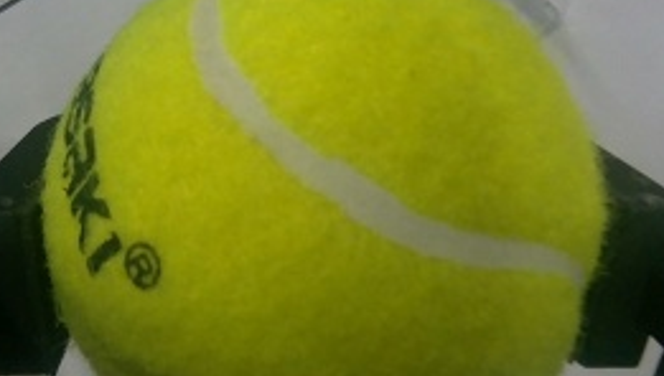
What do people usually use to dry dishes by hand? A dish towel
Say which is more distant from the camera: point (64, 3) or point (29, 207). point (64, 3)
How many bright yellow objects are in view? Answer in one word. One
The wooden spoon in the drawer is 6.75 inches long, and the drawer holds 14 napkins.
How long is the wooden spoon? The wooden spoon is 6.75 inches long.
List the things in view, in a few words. Tennis ball, dark gripper parts, pale surface
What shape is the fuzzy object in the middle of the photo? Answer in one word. Round
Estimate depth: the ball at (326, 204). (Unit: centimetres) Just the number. 5.4
